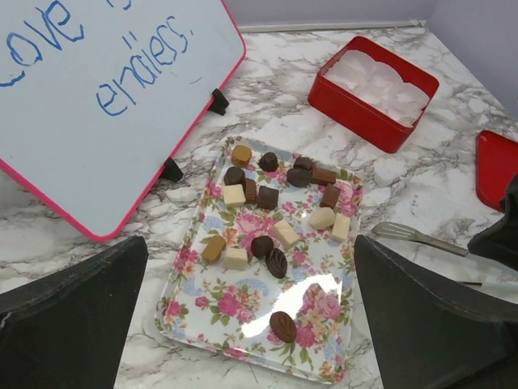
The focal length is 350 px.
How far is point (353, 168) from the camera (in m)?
0.557
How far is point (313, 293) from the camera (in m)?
0.424
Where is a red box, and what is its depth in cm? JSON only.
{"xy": [335, 101], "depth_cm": 58.2}
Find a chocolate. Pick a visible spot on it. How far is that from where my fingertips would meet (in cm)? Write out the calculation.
Where the fingertips would meet: pixel (249, 243), depth ≈ 14.9 cm
Chocolate: pixel (283, 326), depth ≈ 38.0 cm
Forward = object depth − fingertip depth = 38.0 − 14.9 = 23.1 cm
Right of the fingertips ≈ 2.6 cm
Down from the fingertips ≈ 11.9 cm
Distance = √(forward² + right² + down²) = √(23.1² + 2.6² + 11.9²) = 26.1 cm
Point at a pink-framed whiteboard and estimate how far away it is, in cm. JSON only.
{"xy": [69, 83], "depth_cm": 35.4}
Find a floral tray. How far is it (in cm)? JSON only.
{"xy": [218, 303], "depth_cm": 39.3}
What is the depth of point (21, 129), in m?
0.317
